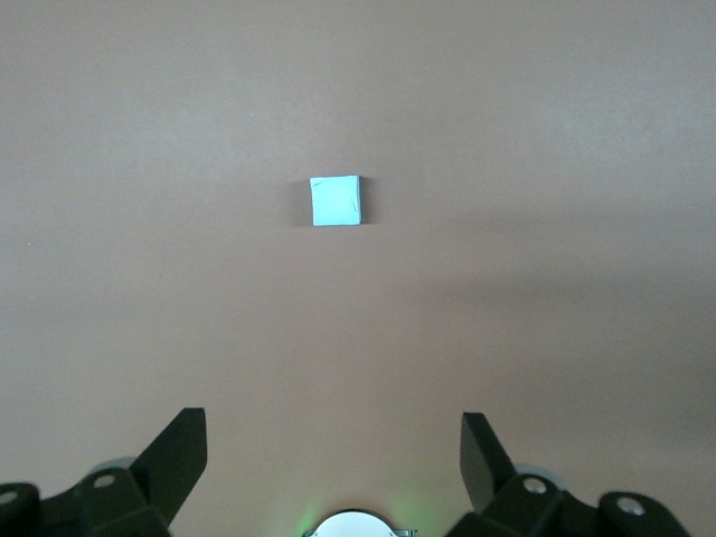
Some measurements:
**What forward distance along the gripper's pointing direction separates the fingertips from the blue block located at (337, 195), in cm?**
around 39.6 centimetres

